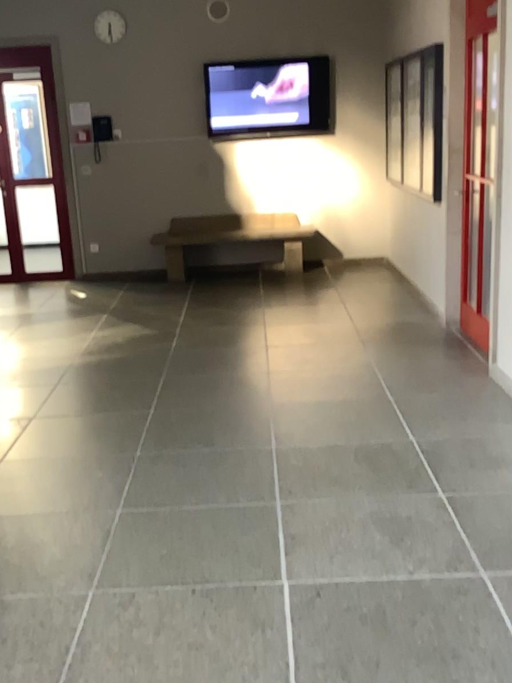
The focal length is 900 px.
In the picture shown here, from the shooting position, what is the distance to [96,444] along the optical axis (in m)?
4.60

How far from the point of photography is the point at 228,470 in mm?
4216

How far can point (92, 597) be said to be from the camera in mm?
3117

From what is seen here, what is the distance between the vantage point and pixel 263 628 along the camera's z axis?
290 cm

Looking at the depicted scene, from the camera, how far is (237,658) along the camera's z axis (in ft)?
9.00

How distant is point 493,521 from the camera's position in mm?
3557

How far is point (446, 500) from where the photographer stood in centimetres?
378

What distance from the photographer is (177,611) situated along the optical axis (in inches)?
119

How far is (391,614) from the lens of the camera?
293 centimetres
